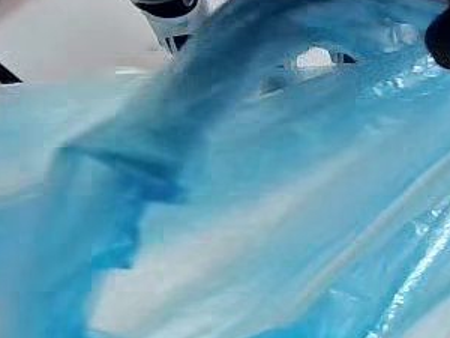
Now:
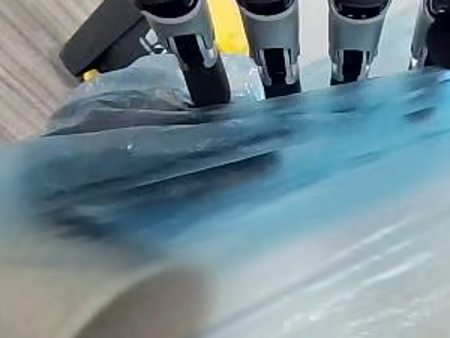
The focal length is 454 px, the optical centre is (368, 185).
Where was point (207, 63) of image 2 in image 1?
moved
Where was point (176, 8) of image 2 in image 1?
on the gripper
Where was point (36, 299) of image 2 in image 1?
out of view
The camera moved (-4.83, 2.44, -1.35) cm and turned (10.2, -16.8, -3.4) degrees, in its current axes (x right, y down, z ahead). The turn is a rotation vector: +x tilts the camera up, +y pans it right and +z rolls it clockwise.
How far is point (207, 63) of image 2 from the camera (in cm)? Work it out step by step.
Same point in image 1: it moved, so can't triangulate
Estimated depth ~ 14.4 cm
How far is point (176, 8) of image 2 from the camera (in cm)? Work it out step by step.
Same point in image 1: it moves with the camera, so can't triangulate
Estimated depth ~ 13.0 cm
